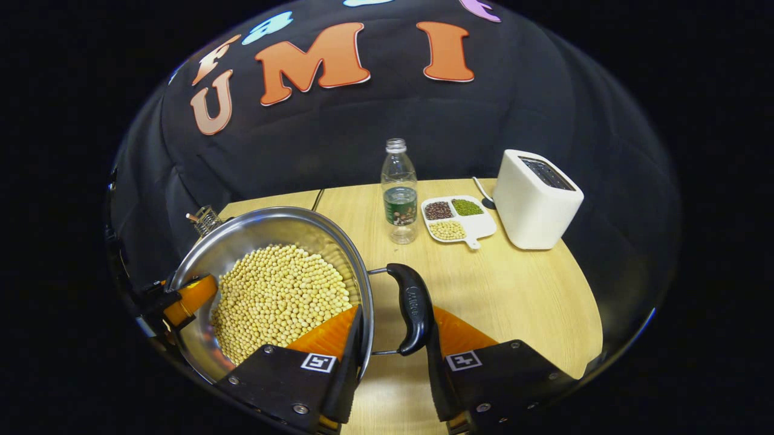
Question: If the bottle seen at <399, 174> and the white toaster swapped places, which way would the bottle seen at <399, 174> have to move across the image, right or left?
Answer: Right.

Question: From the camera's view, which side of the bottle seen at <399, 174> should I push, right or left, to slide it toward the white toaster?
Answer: Left.

